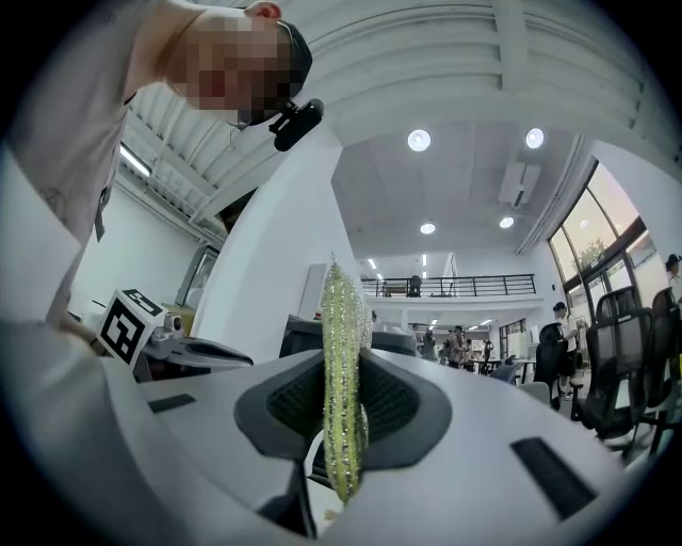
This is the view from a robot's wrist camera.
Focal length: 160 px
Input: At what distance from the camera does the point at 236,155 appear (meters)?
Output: Roughly 1.427 meters.
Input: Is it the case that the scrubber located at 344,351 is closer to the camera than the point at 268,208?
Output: Yes
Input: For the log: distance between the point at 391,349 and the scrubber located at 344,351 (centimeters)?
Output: Straight line: 49.7 centimeters.
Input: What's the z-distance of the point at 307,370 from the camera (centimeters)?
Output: The point at 307,370 sits about 7.1 centimeters away.
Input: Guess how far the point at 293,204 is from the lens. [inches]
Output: Estimated at 25.3 inches.
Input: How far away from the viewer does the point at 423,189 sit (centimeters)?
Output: That's 381.8 centimeters.
